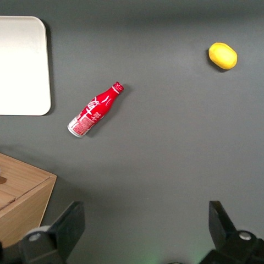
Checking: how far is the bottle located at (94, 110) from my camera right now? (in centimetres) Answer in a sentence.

The image puts the bottle located at (94, 110) at a depth of 56.5 centimeters.

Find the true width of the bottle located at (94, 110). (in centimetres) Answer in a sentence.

Width-wise, the bottle located at (94, 110) comes in at 5.2 centimeters.

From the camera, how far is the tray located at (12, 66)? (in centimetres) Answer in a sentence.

Looking through the camera, the tray located at (12, 66) is about 59.9 centimeters away.

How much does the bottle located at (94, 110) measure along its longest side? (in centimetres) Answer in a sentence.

Along its longest axis, the bottle located at (94, 110) measures 18.9 centimeters.

